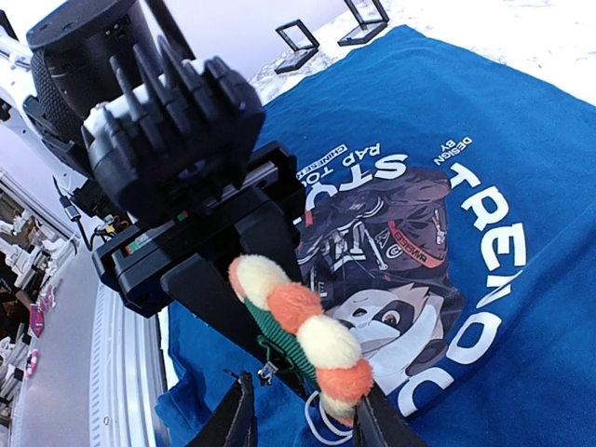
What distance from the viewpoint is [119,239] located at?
0.387ft

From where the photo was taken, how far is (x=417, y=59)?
33.0 centimetres

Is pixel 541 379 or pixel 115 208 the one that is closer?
pixel 541 379

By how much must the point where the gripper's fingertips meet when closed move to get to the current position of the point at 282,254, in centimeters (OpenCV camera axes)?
(-0.8, -4.0, 2.8)

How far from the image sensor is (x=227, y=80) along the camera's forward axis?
5.3 cm

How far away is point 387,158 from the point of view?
0.836ft

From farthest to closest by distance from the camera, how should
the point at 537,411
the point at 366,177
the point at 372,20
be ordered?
the point at 372,20 → the point at 366,177 → the point at 537,411

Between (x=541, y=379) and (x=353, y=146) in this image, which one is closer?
(x=541, y=379)

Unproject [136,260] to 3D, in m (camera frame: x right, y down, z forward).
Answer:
(-0.064, 0.015, 0.113)

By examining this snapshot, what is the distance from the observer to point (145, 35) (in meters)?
0.117

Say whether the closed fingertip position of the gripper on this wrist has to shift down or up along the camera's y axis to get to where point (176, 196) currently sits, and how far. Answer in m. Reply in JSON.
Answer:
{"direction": "up", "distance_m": 0.059}

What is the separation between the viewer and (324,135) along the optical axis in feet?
1.084

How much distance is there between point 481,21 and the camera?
32.5cm

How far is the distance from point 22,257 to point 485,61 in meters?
1.616

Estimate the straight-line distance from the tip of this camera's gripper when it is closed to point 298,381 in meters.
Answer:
0.012

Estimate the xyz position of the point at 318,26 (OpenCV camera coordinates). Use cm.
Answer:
(5.1, -50.5, 71.3)

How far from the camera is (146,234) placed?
119 millimetres

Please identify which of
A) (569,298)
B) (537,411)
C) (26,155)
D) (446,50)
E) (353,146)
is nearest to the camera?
(537,411)

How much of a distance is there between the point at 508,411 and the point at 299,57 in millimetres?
610

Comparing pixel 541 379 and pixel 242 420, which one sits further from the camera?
pixel 541 379

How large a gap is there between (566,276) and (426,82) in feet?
0.801

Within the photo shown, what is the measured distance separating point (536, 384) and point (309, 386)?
0.353ft

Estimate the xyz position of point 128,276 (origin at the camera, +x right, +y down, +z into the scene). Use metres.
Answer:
(-0.066, 0.021, 0.110)

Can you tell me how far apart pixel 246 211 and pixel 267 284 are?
45 mm

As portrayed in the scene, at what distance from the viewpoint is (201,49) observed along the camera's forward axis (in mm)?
642

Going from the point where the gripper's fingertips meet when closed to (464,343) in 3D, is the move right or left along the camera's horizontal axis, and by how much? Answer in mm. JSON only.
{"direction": "right", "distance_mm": 73}

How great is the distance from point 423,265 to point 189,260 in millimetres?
134
